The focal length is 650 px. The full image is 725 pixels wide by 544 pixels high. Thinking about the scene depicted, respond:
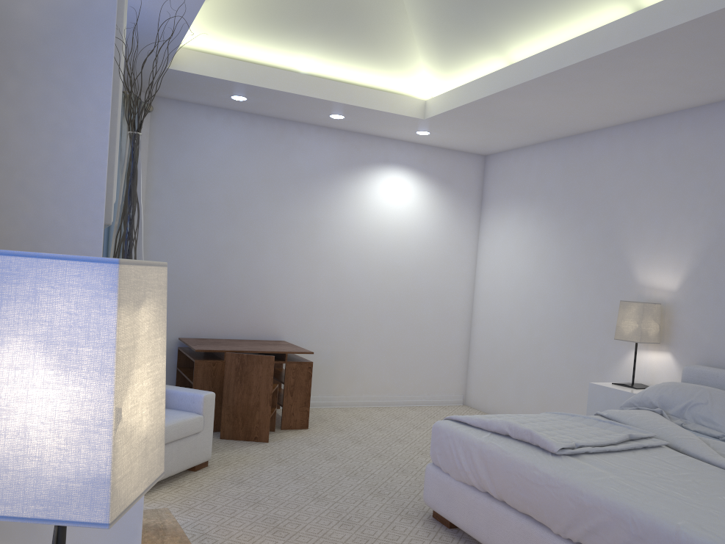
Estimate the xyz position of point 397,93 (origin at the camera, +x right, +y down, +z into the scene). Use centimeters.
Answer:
(28, -144, 532)

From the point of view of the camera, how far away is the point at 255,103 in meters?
5.19

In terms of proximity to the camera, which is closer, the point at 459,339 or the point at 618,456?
the point at 618,456

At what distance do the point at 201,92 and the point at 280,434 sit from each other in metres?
2.63

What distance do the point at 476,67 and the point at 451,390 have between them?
10.3 ft

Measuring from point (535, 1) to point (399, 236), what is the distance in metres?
2.68

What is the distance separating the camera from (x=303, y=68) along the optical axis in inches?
195

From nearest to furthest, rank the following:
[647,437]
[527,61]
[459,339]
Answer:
[647,437]
[527,61]
[459,339]

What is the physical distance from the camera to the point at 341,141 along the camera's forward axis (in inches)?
231

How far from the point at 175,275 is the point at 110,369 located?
4.69m

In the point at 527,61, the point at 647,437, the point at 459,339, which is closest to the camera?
the point at 647,437

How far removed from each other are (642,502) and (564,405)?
3135 mm

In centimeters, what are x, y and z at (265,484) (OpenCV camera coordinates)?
(-55, 120, 362)

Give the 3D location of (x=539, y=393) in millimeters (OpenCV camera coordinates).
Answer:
(1513, 1042, 5507)

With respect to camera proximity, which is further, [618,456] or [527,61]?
[527,61]

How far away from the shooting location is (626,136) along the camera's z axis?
4887 mm

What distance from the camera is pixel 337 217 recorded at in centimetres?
587

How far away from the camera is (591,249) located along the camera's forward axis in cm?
510

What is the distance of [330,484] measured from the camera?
12.1 feet

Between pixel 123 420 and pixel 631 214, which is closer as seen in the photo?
pixel 123 420

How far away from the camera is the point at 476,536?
2859mm

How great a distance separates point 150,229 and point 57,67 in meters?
4.11

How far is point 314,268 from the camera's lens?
5789mm
